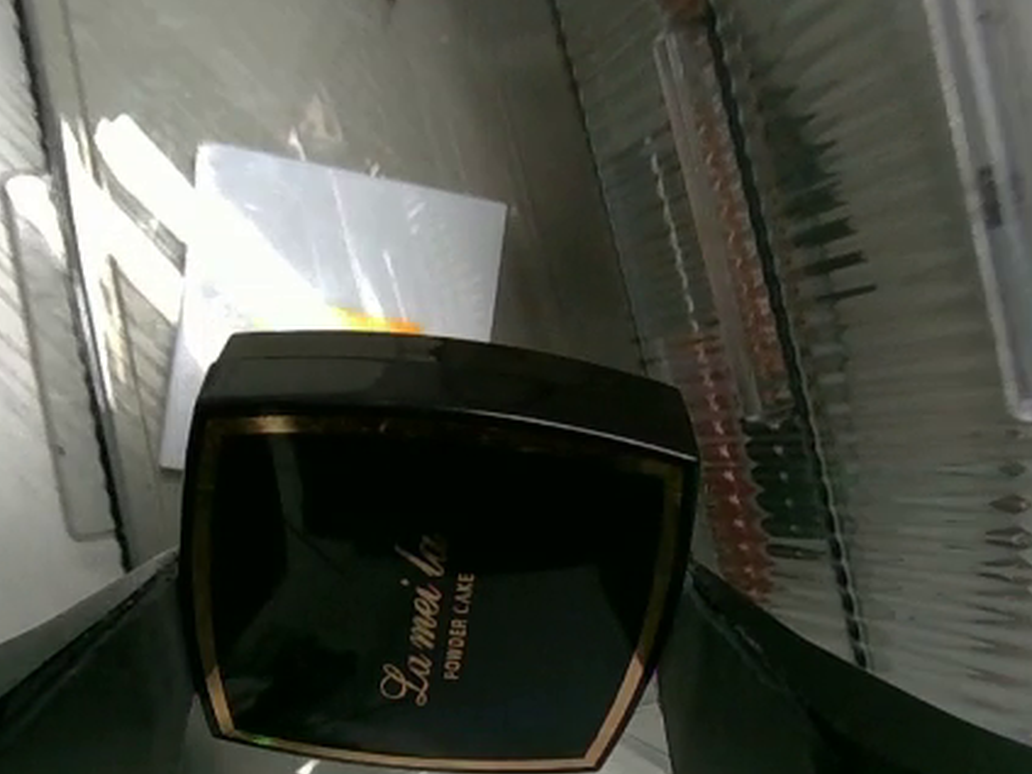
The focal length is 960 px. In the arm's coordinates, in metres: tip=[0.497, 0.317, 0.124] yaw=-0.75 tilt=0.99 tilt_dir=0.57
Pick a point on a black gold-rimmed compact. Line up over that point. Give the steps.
Black gold-rimmed compact: at (437, 528)
Going straight down, the gripper lands at: (428, 575)
Gap right in the picture ≈ -0.008 m
Gap up in the picture ≈ 0.007 m
Picture right, in the arm's axes = (cos(yaw), sin(yaw)) = (cos(-0.75), sin(-0.75)) = (0.732, -0.682)
Picture up, in the arm's axes = (-sin(yaw), cos(yaw)) = (0.682, 0.732)
Move = gap right × picture right + gap up × picture up = -0.008 × (0.732, -0.682) + 0.007 × (0.682, 0.732) = (-0.001, 0.011) m
Goal = tip + move = (0.497, 0.317) + (-0.001, 0.011) = (0.496, 0.328) m
Length of the move = √((-0.001)² + 0.011²) = 0.011 m
Lined up before moving (within 0.02 m)? 0.011 < 0.02, so yes
